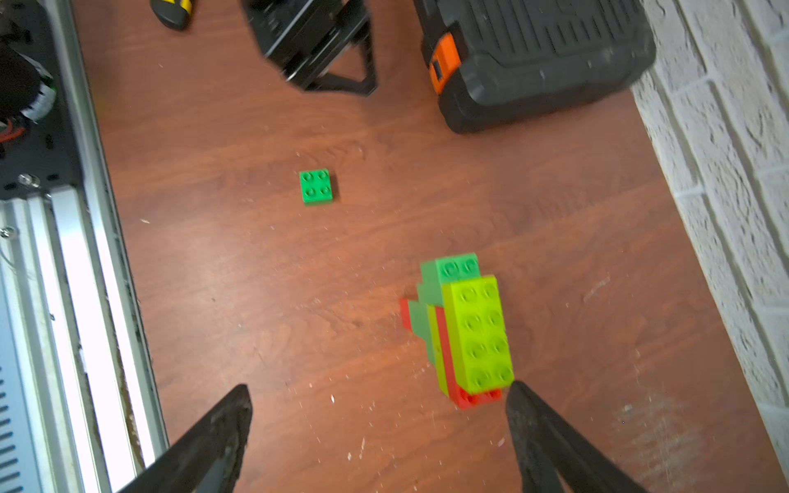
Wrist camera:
end effector to the green brick at [448, 269] axial: 10.5 centimeters
fingertips to the green toy block at [475, 319] along approach axis: 7.5 centimeters
the green toy block at [475, 319] horizontal side vs hand: right
the green brick at [448, 269] left/right of gripper: right
